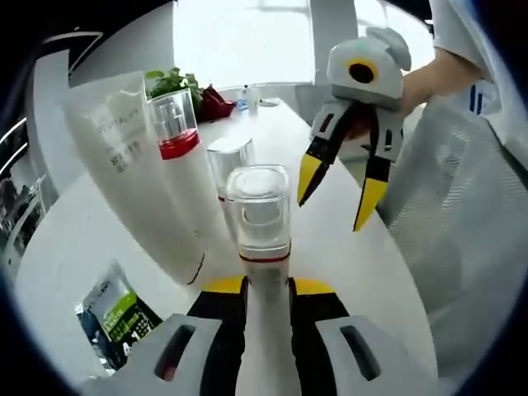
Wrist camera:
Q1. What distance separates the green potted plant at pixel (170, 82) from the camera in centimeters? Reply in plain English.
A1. By my estimate, the green potted plant at pixel (170, 82) is 57.9 centimeters from the camera.

